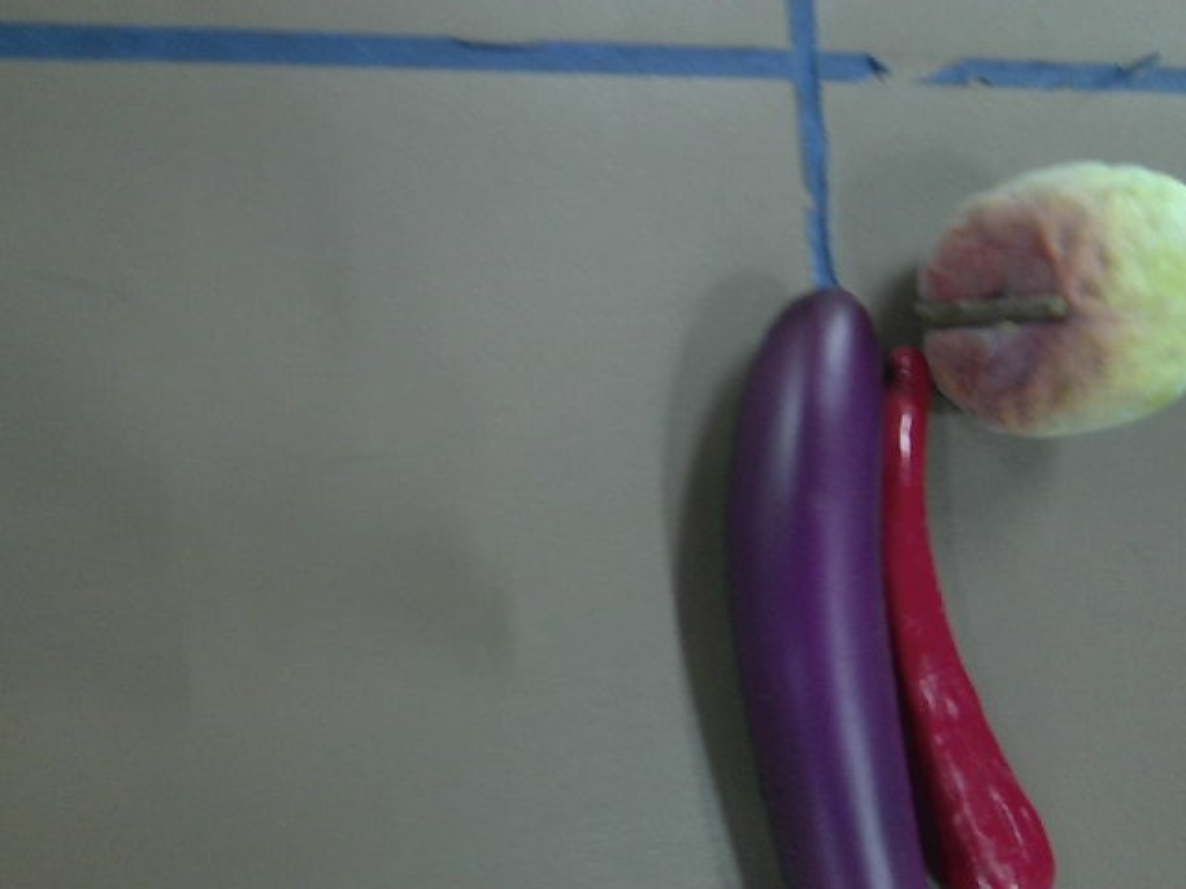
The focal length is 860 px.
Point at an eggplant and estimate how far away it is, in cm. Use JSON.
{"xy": [805, 476], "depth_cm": 22.3}
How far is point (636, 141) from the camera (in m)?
0.256
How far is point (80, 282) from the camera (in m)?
0.217
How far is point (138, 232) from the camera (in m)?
0.221
